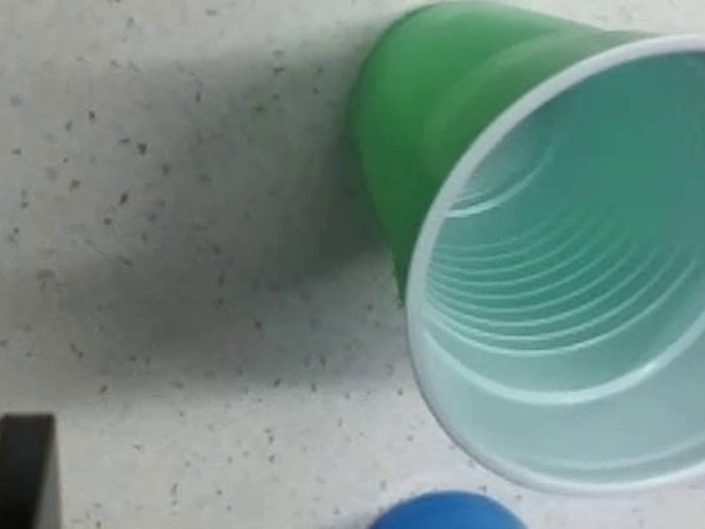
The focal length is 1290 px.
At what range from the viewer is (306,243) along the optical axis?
357 millimetres

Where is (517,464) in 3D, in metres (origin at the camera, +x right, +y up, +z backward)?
(0.031, -0.039, -0.254)

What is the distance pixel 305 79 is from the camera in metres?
0.340

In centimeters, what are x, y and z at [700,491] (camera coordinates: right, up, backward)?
(10.6, -7.1, -41.7)

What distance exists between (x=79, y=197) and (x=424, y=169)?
4.73 inches

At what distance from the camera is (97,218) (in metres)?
0.340

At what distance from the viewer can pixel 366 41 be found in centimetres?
34.1

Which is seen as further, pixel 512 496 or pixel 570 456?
pixel 512 496

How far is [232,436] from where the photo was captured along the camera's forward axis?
0.372 metres

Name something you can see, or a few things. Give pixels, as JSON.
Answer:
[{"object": "green cup", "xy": [459, 94]}]

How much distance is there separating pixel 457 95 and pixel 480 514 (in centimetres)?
16.3

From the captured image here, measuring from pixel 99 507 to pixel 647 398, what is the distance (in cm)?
16.6

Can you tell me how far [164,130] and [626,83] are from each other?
114mm

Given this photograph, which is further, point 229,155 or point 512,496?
point 512,496

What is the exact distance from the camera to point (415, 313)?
0.238 meters

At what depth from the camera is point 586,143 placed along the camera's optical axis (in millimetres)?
336

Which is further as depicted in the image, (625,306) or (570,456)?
(625,306)

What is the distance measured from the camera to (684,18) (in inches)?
14.19
